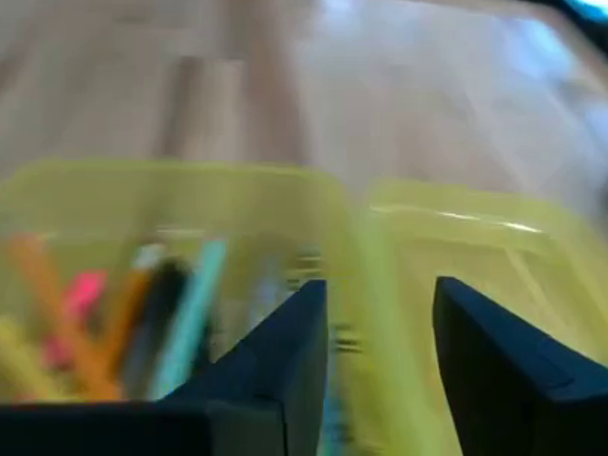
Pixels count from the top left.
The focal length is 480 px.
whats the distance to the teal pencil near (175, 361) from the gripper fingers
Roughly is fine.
10 cm
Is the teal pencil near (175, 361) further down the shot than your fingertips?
yes
